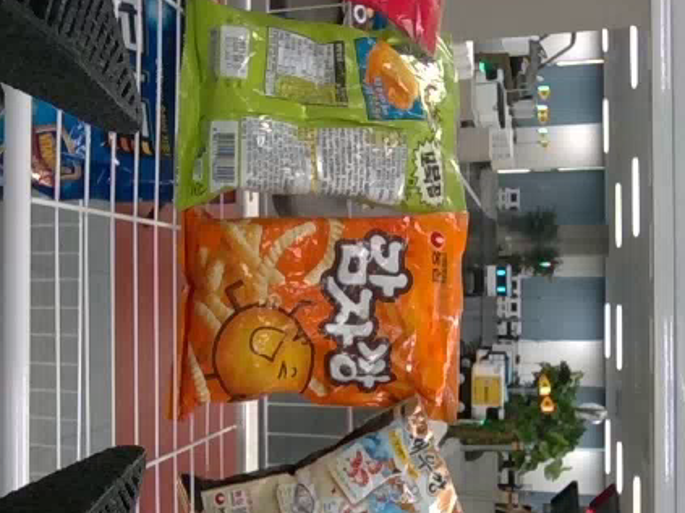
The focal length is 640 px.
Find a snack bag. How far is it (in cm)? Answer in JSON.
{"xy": [336, 313], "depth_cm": 47.4}
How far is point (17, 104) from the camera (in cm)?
32.9
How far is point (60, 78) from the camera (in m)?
0.13
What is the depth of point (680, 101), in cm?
48.4
